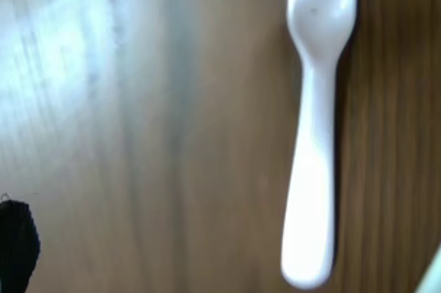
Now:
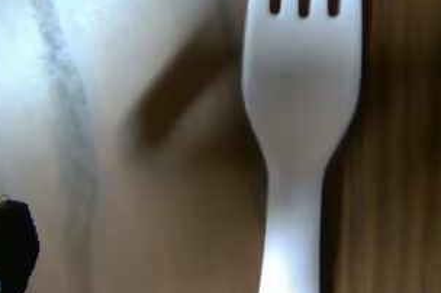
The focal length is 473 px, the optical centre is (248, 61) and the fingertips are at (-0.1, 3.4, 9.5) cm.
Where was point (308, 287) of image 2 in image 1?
[326, 131]
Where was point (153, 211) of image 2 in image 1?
[226, 106]
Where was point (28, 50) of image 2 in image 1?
out of view
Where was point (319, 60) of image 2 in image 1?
out of view
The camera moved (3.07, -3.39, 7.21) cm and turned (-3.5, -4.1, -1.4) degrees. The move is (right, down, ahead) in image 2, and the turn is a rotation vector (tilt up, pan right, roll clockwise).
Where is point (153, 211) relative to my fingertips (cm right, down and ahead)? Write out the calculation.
Match in image 1: (226, 106)
Lens distortion: small
With the camera's turn undone = (226, 106) rotated by (3.5, 4.1, 1.4) degrees = (259, 77)
Disparity in y = 77 − 211 = -134 px
Pixels from centre = 77 − 61 = 16 px
Depth = (focal length × move down − pixels from centre × move ahead) ÷ disparity = (473 × (-3.39) − 16 × 7.21) ÷ (-134) = (-1603.47 − 115.36) ÷ (-134) = -1718.83 ÷ (-134) = 12.8 cm
Right of the camera = (x − centre x) × depth ÷ focal length = (153 − 248) × 12.8 ÷ 473 = -2.6 cm
Down from the camera = (y − centre y) × depth ÷ focal length = (211 − 61) × 12.8 ÷ 473 = 4.1 cm
Offset = (right, down, depth) − fingertips = (-2.6, 4.1, 12.8) − (-0.1, 3.4, 9.5) = (-2.5, 0.7, 3.3) cm
Between the fingers? no
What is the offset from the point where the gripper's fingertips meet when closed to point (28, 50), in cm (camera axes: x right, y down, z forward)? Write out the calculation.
Match in image 1: out of view, so can't triangulate
Depth by eye ≈ 11.5 cm
Right of the camera = (x − centre x) × depth ÷ focal length = (28 − 248) × 11.5 ÷ 473 = -5.3 cm
Down from the camera = (y − centre y) × depth ÷ focal length = (50 − 61) × 11.5 ÷ 473 = -0.3 cm
Offset = (right, down, depth) − fingertips = (-5.3, -0.3, 11.5) − (-0.1, 3.4, 9.5) = (-5.2, -3.7, 2.0) cm
Between the fingers? no
